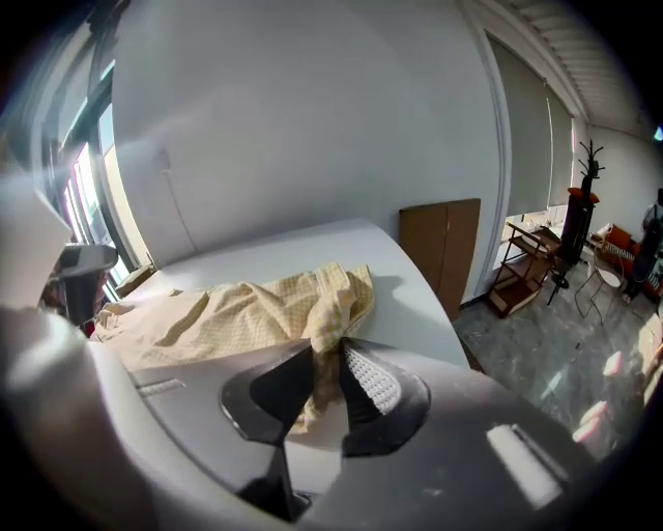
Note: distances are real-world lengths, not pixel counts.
I want to know how far pixel (x=387, y=210) is from pixel (x=351, y=120). Answer in a sentence. I'd say 42.5 centimeters.
In terms of distance to the camera, which is greater: pixel (x=351, y=120) or pixel (x=190, y=240)? Answer in a sentence. The more distant is pixel (x=190, y=240).
What's the additional depth of pixel (x=387, y=210) compared with pixel (x=248, y=155)? Answer in a sentence. Pixel (x=387, y=210) is farther by 17.3 centimeters.
Using depth, how far is pixel (x=248, y=155) from pixel (x=378, y=296)? Tell me briefly. roughly 71.6 centimeters
I need the actual distance from pixel (x=190, y=240) to pixel (x=457, y=197), not the on-screen one. Tell me briefly. Close to 148.0 centimeters.
